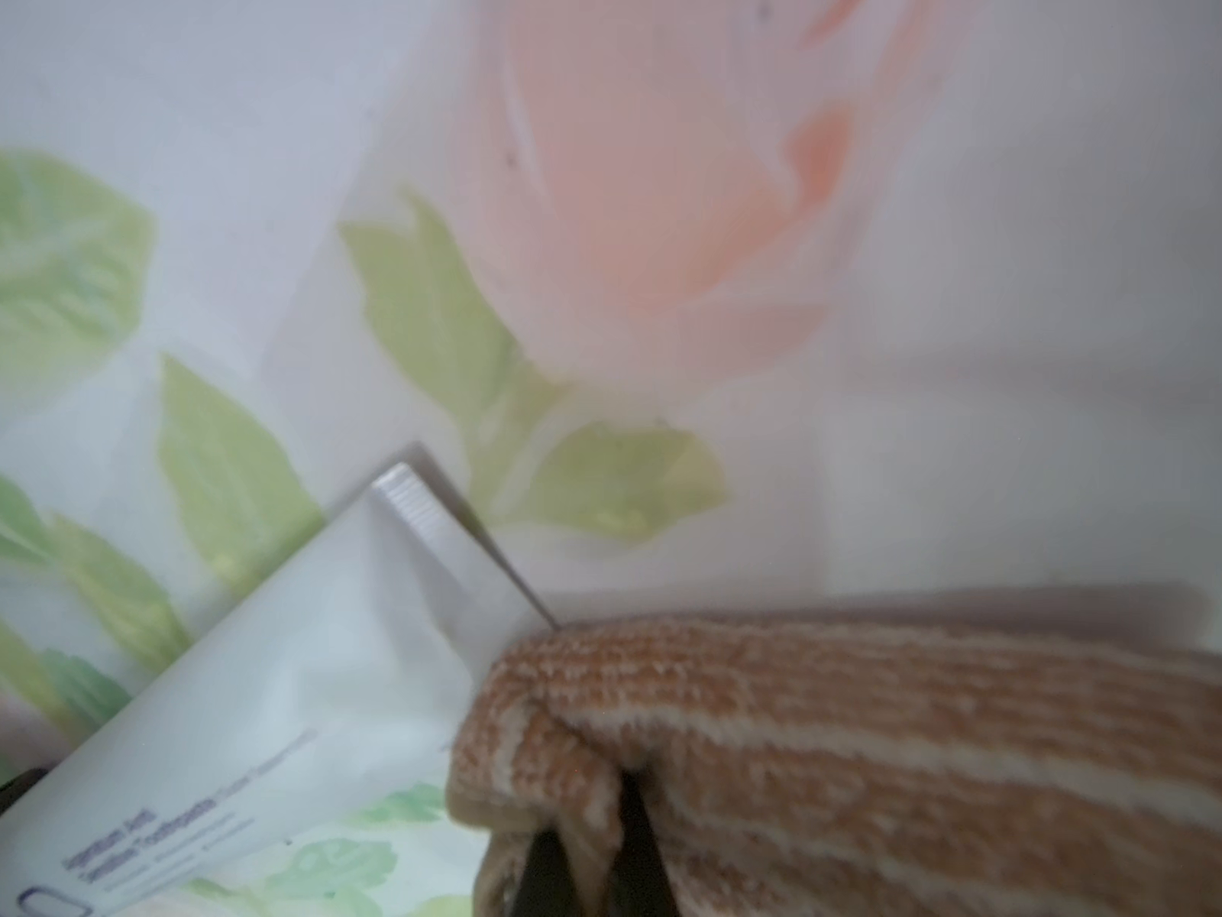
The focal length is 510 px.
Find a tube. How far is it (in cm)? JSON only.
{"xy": [295, 717], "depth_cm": 8.8}
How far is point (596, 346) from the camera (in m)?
0.061
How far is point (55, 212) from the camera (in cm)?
6.2
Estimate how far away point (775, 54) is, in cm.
4.5
